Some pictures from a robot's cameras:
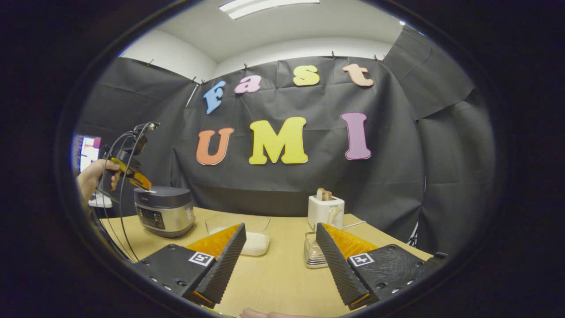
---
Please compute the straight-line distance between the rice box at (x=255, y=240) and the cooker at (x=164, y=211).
31.5 cm

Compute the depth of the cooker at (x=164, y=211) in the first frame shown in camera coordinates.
34.2 cm

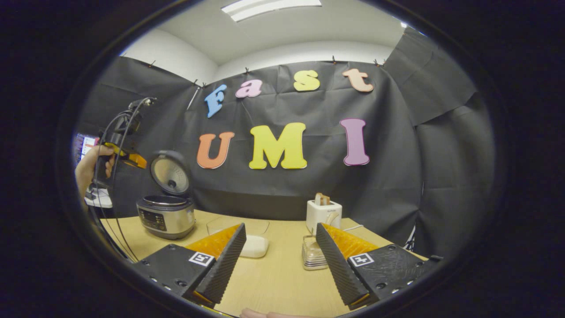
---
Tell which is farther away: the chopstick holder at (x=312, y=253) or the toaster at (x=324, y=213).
The toaster

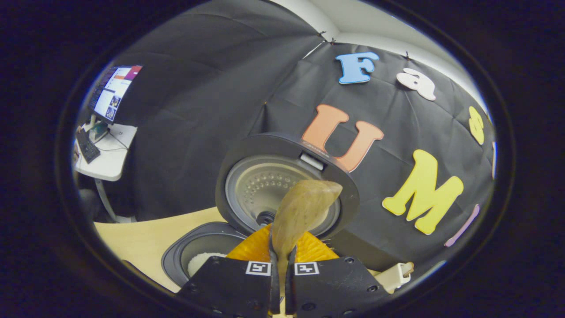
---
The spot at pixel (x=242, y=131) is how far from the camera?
72.6 cm

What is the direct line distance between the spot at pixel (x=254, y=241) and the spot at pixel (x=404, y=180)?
57.7 cm

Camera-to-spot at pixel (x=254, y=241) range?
10.4 cm

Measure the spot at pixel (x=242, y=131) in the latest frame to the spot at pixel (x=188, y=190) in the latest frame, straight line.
52.1 cm

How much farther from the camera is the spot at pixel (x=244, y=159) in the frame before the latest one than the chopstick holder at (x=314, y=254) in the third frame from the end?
61.1 cm

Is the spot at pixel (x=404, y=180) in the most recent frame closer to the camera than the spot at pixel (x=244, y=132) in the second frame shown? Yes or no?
Yes

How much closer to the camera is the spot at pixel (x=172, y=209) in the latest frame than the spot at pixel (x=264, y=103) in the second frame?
17.8 cm

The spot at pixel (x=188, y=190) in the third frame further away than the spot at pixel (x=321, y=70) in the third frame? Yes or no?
Yes

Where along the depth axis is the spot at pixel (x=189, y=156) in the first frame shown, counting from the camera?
97.2 cm

